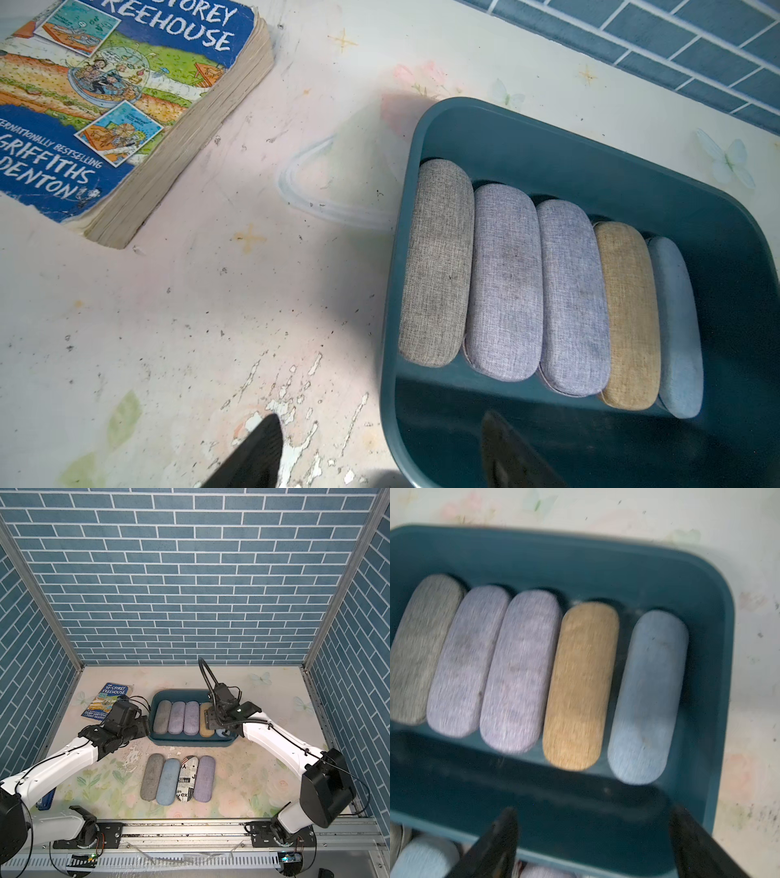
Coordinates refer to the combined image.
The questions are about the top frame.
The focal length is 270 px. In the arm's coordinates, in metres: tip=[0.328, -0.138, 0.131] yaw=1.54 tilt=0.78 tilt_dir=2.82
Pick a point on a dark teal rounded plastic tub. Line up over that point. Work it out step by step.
Dark teal rounded plastic tub: pixel (392, 296)
Where the gripper would land: (340, 372)
Error right in the image: about 0.020 m
Error up in the image: about 0.046 m
Image right, in the arm's axes = (cos(yaw), sin(yaw)) = (cos(1.54), sin(1.54)) = (0.031, 1.000)
Image up, in the arm's axes = (-sin(yaw), cos(yaw)) = (-1.000, 0.031)
Move = error right * image right + error up * image up = 0.020 * (0.031, 1.000) + 0.046 * (-1.000, 0.031) = (-0.045, 0.021) m
Goal = tip + move = (0.328, -0.138) + (-0.045, 0.021) = (0.283, -0.117) m
Length of the move = sqrt((-0.045)^2 + 0.021^2) = 0.050 m
Already lined up (within 0.02 m)? 0.050 >= 0.02, so no
